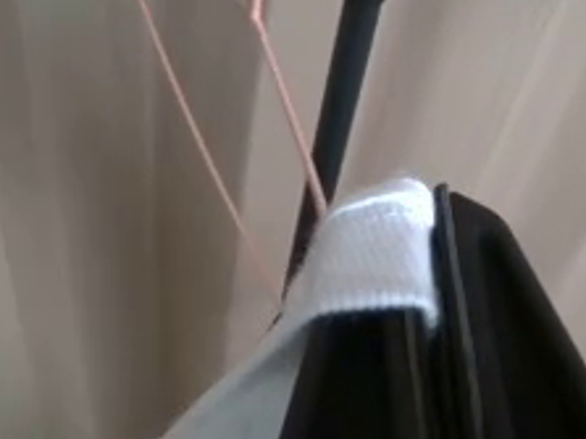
[INFO] the surface at (245, 282) z distance from camera (metres): 1.074
[INFO] 3D dist the surface at (484, 135) to the surface at (537, 17) (metres): 0.153
[INFO] viewer distance to the surface at (484, 135) (metres): 0.896
